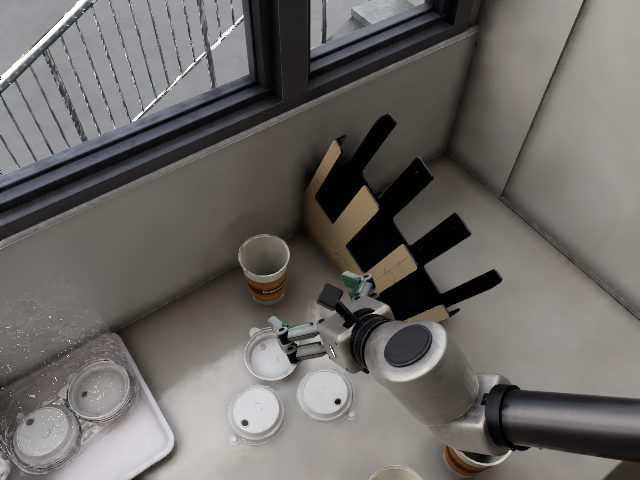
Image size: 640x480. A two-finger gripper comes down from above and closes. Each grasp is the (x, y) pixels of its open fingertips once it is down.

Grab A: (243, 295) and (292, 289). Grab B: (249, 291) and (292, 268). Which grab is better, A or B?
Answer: B

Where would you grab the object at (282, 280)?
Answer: [[242, 282], [290, 275]]

